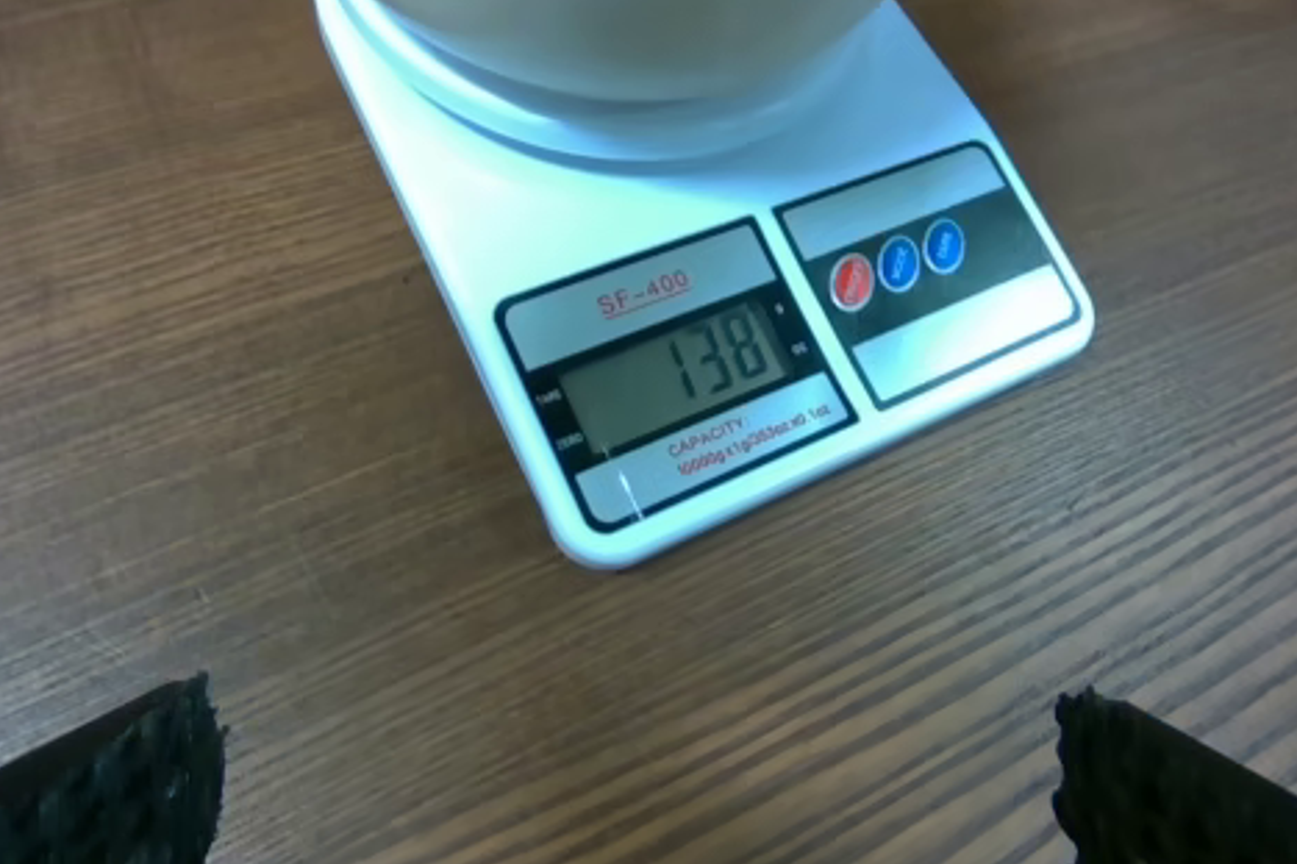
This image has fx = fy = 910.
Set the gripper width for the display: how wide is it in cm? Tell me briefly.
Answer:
1.9 centimeters wide.
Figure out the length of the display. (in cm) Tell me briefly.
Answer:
5.0 centimeters.
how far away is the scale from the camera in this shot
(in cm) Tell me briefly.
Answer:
21.1 centimeters.
